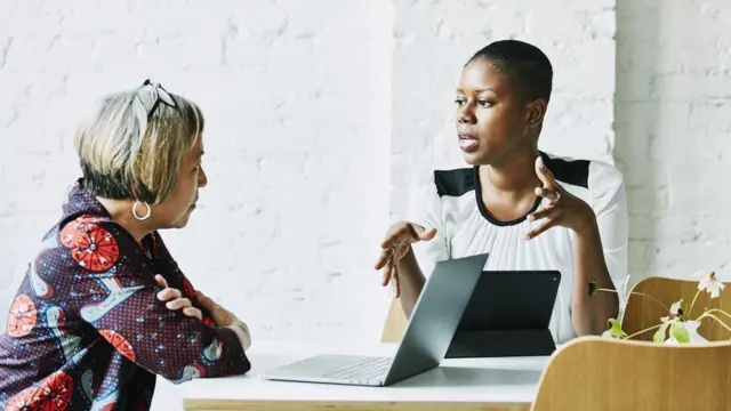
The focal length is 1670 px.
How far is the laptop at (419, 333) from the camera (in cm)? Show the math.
Edges: (284, 381), (484, 254)
Real size ≈ 35.6 cm
Size in the image = √((484 − 284)² + (381 − 254)²) = 237 px
Distance from the camera = focal length × real size / size in the image = 1670 × 35.6 / 237 = 250.9 cm
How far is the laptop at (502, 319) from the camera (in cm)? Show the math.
Edges: (448, 348), (555, 348)
Real size ≈ 17.7 cm
Size in the image = 555 − 448 = 107 px
Distance from the camera = focal length × real size / size in the image = 1670 × 17.7 / 107 = 276.3 cm
